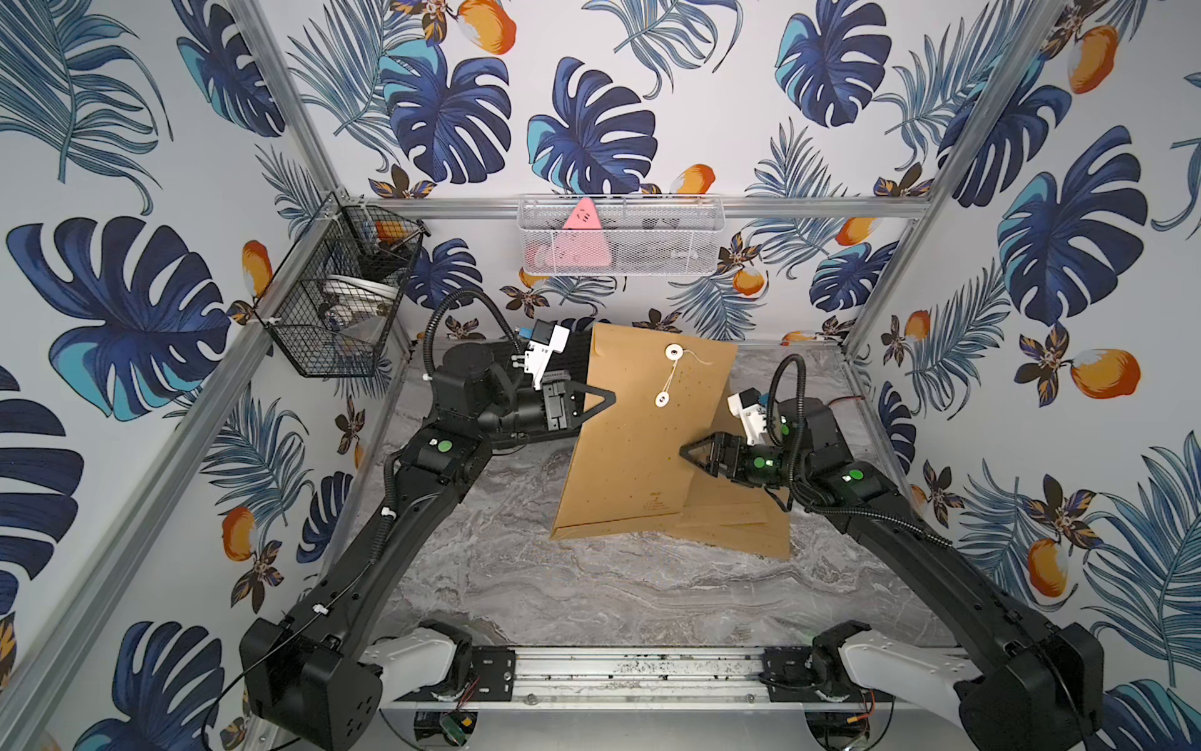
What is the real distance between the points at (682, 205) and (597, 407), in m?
0.52
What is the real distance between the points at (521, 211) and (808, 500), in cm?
74.0
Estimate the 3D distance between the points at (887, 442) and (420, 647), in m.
1.07
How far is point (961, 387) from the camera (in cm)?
87.4
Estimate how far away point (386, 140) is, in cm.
86.4
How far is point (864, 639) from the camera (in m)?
0.64
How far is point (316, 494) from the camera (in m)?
0.91
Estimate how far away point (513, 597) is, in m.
0.84
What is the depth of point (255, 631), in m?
0.40
